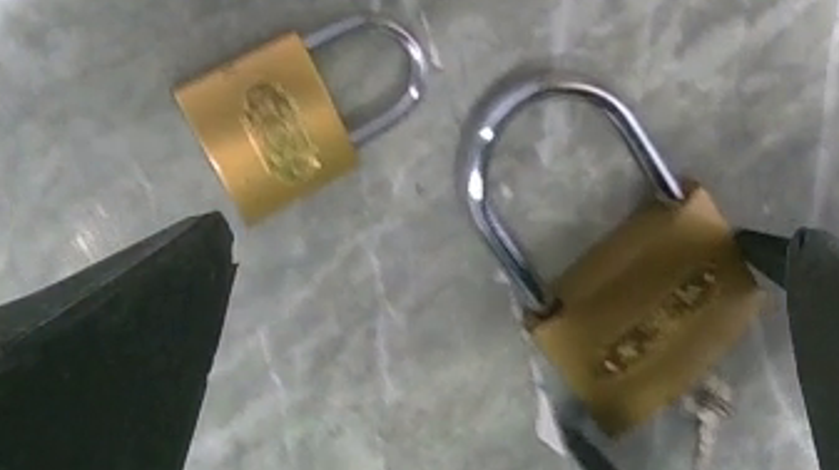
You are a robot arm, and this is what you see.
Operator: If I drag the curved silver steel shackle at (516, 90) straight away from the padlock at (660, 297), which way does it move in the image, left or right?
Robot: left
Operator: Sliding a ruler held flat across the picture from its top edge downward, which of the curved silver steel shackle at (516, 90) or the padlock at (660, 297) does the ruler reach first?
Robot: the curved silver steel shackle
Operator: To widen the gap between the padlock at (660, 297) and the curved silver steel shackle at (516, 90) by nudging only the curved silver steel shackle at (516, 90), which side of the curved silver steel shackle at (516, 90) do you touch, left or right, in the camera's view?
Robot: right
